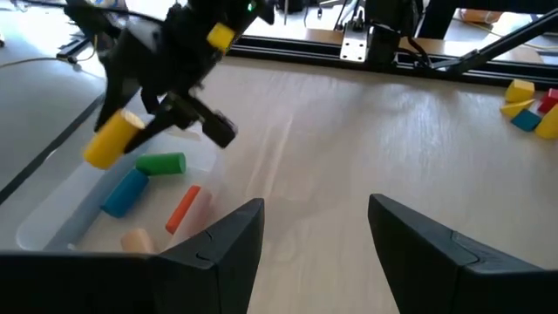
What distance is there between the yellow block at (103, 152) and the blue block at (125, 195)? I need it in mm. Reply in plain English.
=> Looks like 94 mm.
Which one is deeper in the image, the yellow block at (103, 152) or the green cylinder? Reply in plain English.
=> It's the green cylinder.
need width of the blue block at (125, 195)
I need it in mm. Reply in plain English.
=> Just about 29 mm.
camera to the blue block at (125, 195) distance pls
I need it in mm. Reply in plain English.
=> Roughly 355 mm.
